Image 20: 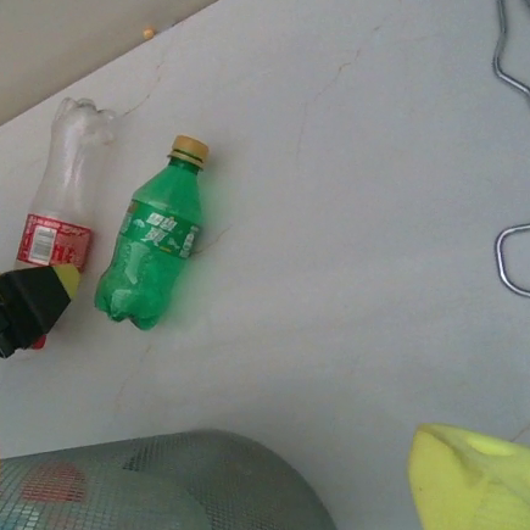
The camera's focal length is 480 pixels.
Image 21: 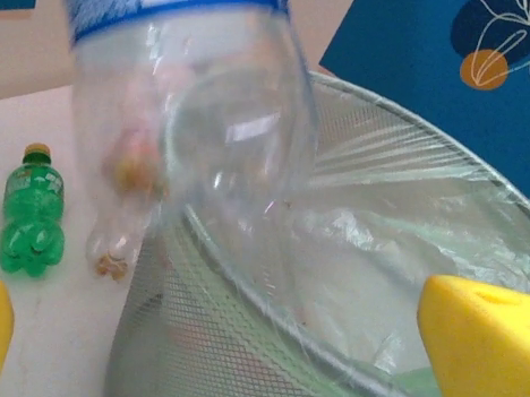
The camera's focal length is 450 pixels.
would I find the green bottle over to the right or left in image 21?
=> left
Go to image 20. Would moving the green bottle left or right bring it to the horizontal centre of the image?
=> right
